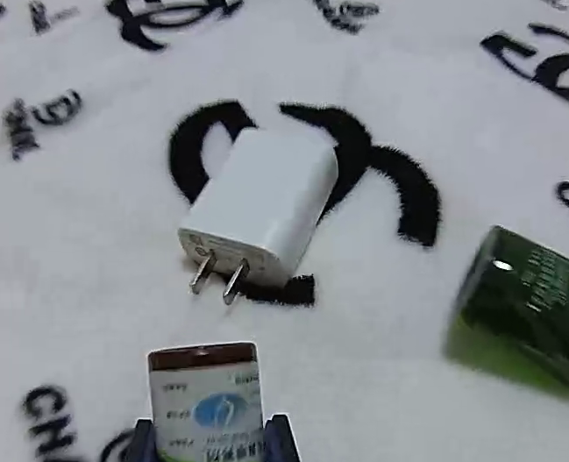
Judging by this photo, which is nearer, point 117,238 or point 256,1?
point 117,238

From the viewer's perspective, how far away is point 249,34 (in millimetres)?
294

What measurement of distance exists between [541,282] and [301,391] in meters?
0.07

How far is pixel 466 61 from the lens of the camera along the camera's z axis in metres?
0.27

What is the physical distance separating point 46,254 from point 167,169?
0.192ft

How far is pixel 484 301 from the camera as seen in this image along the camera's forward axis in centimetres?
14.4

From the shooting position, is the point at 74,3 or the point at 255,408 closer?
the point at 255,408

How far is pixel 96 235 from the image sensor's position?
0.19 m

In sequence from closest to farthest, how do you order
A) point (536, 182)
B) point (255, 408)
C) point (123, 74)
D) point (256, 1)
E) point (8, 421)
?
point (255, 408) < point (8, 421) < point (536, 182) < point (123, 74) < point (256, 1)

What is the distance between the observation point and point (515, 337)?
0.459 ft

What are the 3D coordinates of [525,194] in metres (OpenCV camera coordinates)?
(0.092, -0.016, 0.192)

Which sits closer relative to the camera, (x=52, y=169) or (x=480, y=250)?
(x=480, y=250)

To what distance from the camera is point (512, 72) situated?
262mm

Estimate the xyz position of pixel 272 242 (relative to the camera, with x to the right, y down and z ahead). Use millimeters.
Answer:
(-4, 4, 169)

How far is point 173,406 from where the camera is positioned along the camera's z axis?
10.4cm

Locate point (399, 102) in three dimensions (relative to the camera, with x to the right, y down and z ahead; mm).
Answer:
(53, -59, 238)

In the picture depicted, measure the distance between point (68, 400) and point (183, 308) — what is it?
4.5 centimetres

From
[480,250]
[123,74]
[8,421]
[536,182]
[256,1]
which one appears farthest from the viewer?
[256,1]

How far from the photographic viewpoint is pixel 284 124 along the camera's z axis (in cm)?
22.8

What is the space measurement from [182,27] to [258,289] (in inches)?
8.47

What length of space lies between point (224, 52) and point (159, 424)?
222 millimetres

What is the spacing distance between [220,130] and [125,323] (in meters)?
0.10

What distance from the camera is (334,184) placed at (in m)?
0.20
